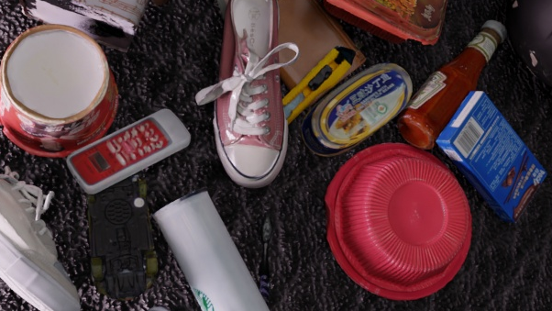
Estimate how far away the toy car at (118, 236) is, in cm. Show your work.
Edge pixels: (113, 185), (131, 298)
True size ≈ 12.5 cm
Apparent size = √((131 - 113)² + (298 - 185)²) = 114 px
Focal length ≈ 840 px
Distance = focal length · true size / apparent size = 840 · 12.5 / 114 = 92.1 cm
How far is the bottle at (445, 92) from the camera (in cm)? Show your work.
Edge pixels: (496, 20), (408, 142)
True size ≈ 19.2 cm
Apparent size = √((496 - 408)² + (142 - 20)²) = 150 px
Distance = focal length · true size / apparent size = 840 · 19.2 / 150 = 107.5 cm
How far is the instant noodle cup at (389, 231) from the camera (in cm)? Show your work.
Edge pixels: (398, 143), (398, 299)
True size ≈ 18.7 cm
Apparent size = 299 - 143 = 156 px
Distance = focal length · true size / apparent size = 840 · 18.7 / 156 = 100.7 cm
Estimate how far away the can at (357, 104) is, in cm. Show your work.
Edge pixels: (306, 146), (407, 72)
True size ≈ 15.2 cm
Apparent size = √((407 - 306)² + (146 - 72)²) = 125 px
Distance = focal length · true size / apparent size = 840 · 15.2 / 125 = 102.1 cm
